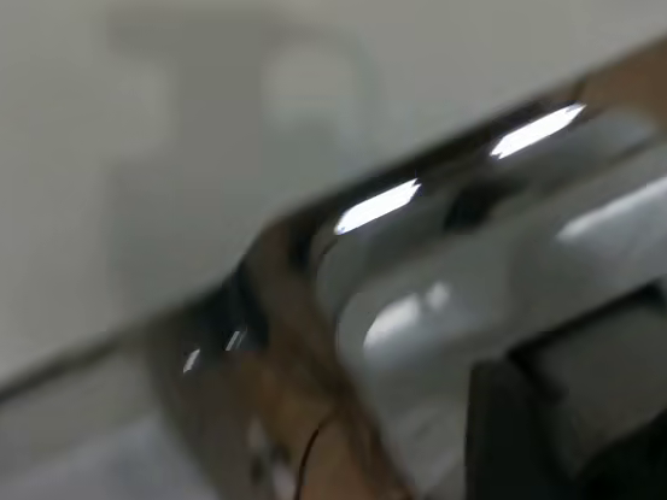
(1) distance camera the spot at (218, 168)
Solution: 0.444 metres.
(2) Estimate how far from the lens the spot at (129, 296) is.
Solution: 0.458 metres.
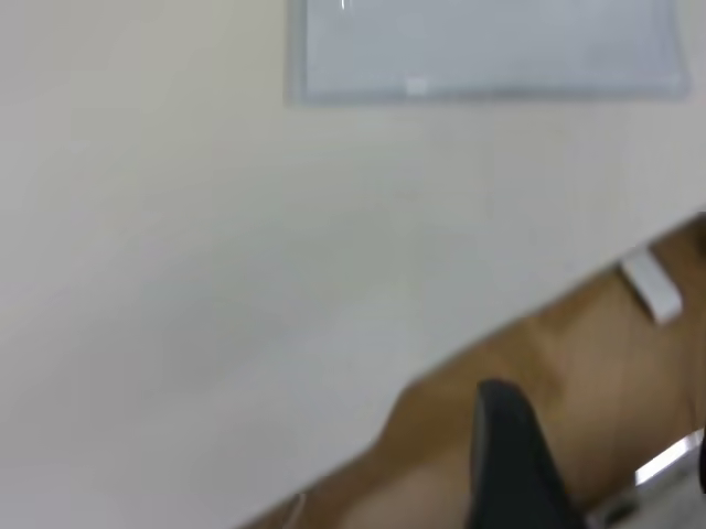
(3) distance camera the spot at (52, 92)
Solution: 0.522 metres.
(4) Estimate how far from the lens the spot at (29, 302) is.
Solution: 0.471 metres.
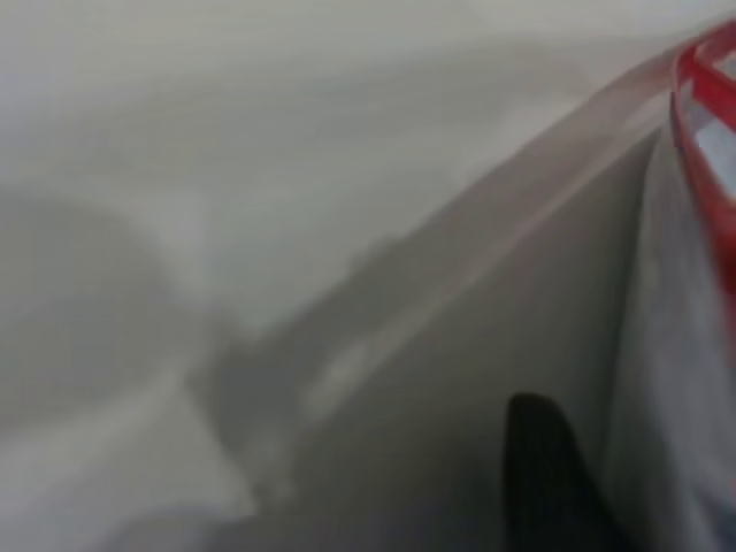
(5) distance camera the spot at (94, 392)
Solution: 0.094 metres.
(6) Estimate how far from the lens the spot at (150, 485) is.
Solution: 0.098 metres.
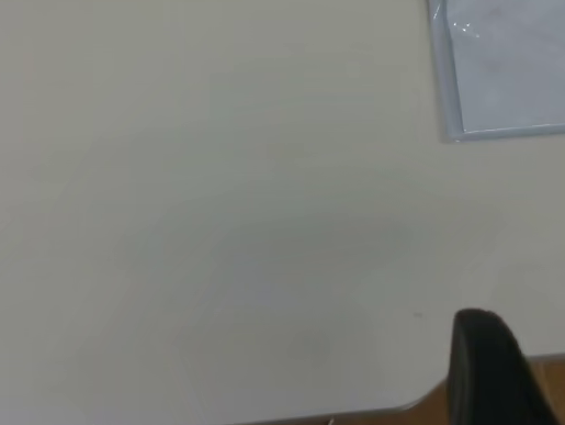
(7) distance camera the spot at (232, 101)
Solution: 0.556 metres.
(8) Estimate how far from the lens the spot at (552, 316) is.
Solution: 0.469 metres.
